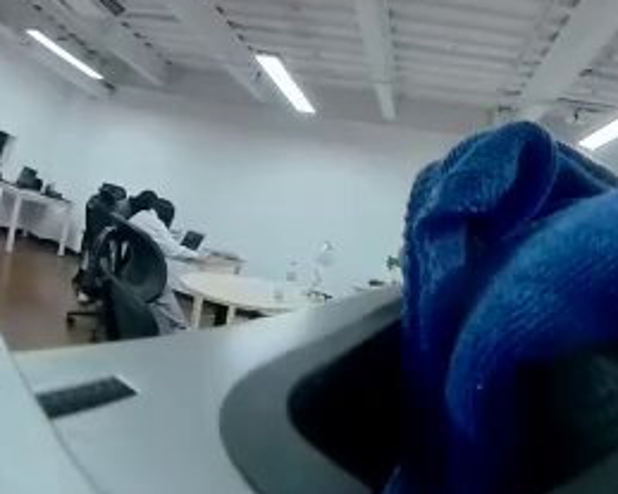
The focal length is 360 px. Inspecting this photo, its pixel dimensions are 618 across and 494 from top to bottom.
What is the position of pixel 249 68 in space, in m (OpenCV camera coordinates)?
(-0.776, -1.889, 3.912)

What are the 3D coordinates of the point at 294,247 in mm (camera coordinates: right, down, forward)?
(-153, -1, 4268)

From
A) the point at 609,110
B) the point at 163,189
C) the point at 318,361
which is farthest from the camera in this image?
the point at 163,189

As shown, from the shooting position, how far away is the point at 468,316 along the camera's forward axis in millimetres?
82

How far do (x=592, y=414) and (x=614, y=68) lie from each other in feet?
11.482

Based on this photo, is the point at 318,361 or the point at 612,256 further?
the point at 318,361

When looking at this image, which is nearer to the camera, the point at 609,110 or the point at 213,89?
the point at 609,110

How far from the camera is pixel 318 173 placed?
163.58 inches

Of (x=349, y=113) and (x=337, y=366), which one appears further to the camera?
(x=349, y=113)

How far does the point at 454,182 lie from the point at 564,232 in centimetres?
2.8

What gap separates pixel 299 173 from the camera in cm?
421.6

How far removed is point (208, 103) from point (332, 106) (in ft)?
5.244

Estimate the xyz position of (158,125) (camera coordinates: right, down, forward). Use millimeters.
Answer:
(-1995, -1391, 4752)

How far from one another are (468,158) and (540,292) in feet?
0.115

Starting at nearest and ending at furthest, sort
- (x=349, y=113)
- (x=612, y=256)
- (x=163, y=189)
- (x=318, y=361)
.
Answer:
(x=612, y=256) < (x=318, y=361) < (x=349, y=113) < (x=163, y=189)

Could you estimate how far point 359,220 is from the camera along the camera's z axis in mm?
4042

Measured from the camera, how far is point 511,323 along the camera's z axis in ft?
0.232

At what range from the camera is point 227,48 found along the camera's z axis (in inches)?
137.78

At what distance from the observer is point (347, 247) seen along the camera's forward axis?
4094mm

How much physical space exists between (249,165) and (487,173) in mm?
4462

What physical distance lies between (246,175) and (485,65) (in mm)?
2926

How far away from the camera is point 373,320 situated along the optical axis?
0.298 ft

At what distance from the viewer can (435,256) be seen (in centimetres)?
8.2
